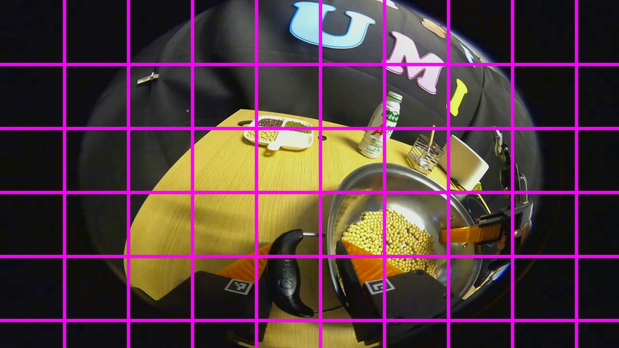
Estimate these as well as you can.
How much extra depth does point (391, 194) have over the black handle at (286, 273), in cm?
14.8
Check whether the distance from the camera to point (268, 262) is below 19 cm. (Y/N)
Y
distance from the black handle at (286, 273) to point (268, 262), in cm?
1.8
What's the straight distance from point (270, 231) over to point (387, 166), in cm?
18.9
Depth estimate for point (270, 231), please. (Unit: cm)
17.2
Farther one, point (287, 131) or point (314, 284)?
point (287, 131)
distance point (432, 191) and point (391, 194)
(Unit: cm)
8.6
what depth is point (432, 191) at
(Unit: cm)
21.3
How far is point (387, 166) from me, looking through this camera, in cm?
20.6
